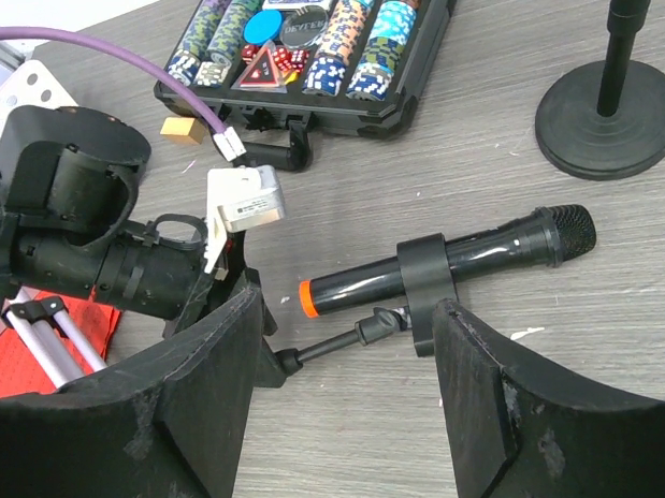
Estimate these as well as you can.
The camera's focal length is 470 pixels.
Nudging the glossy black cylindrical microphone located at (547, 237) so it sits nearer the image's vertical centre line means moving it which way, right or left?
A) right B) left
B
Which way should the glossy black cylindrical microphone located at (547, 237) slide to reach the farther side edge of the photo, right or left?
A) right B) left
B
